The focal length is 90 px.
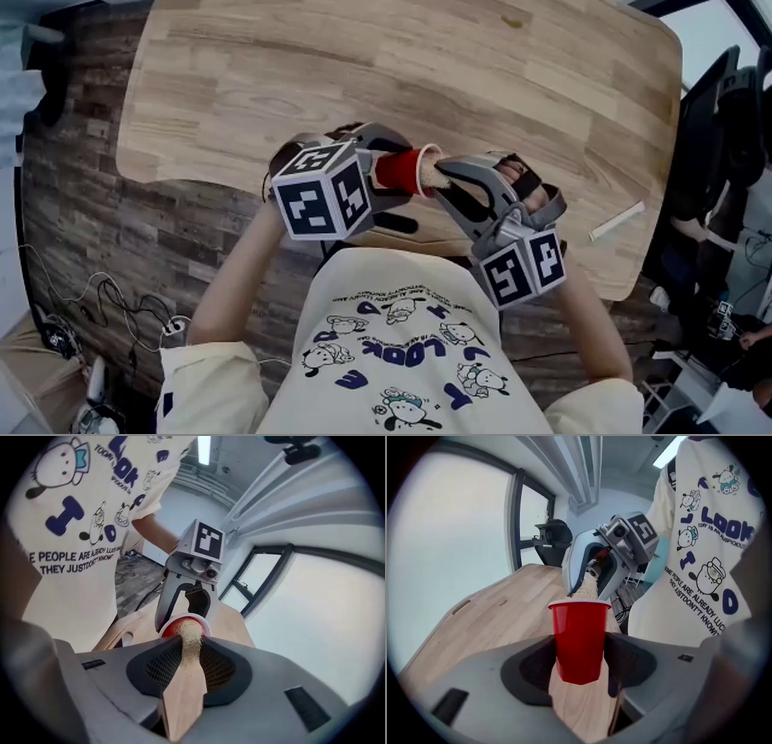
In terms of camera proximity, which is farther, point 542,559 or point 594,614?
point 542,559

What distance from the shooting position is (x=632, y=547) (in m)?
0.13

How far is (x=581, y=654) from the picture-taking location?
6.9 centimetres

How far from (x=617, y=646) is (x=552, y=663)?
0.208 ft

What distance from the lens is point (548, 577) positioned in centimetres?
59.6

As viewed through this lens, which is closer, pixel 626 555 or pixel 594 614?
pixel 594 614

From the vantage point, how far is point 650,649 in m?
0.04

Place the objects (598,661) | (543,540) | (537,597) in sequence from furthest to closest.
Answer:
1. (543,540)
2. (537,597)
3. (598,661)

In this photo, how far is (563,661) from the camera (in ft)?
0.24

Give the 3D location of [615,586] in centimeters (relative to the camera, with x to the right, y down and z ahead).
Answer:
(4.9, -0.5, 12.0)

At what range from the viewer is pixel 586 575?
0.11 m

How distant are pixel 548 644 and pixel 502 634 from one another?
0.28 metres

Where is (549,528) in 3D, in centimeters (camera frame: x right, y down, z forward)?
(-20.8, -43.6, 54.7)

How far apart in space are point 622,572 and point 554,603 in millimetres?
110

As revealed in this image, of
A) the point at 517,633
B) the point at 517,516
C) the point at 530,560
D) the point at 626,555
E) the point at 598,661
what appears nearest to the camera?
the point at 598,661

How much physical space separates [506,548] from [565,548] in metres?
0.72

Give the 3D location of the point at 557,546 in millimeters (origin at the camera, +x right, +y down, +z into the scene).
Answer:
(-166, -334, 641)

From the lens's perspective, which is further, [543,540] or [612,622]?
[543,540]

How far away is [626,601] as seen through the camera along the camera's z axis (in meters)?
1.78

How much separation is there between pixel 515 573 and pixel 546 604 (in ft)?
1.41

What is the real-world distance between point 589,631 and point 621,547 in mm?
131

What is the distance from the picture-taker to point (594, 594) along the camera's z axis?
0.317 ft

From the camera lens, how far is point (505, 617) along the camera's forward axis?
0.28 meters
